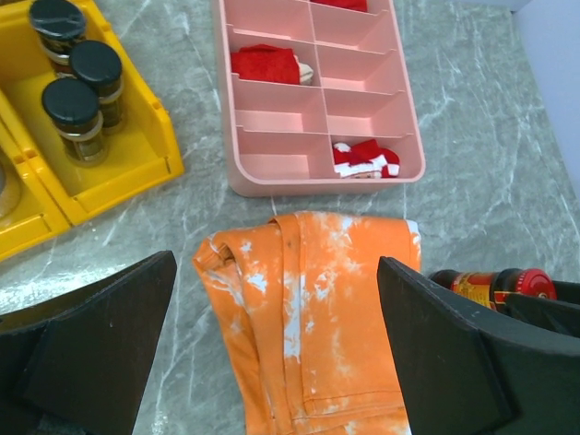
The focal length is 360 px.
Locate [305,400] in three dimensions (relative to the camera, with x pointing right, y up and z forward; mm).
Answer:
(16, -187, 366)

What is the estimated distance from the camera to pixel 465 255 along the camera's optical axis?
0.54m

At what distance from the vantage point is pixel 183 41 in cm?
45.2

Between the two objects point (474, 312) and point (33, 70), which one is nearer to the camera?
point (474, 312)

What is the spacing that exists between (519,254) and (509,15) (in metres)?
0.49

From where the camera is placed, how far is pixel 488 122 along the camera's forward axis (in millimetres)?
626

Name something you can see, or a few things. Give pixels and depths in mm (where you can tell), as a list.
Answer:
- pink tray (273,181)
- yellow bins (135,176): 355 mm

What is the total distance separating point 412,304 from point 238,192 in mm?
335

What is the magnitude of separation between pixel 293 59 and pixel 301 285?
26.3 centimetres

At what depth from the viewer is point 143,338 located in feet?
0.39

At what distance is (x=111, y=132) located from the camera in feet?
1.27

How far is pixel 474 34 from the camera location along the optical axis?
0.67 metres

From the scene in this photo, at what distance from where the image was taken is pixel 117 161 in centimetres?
39.1

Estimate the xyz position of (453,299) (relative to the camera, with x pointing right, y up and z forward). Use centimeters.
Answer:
(4.4, -2.2, 9.6)

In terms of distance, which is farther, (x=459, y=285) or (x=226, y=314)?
(x=459, y=285)

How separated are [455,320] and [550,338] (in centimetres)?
1.8

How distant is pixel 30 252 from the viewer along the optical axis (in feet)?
1.14

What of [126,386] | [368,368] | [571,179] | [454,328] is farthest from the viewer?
[571,179]
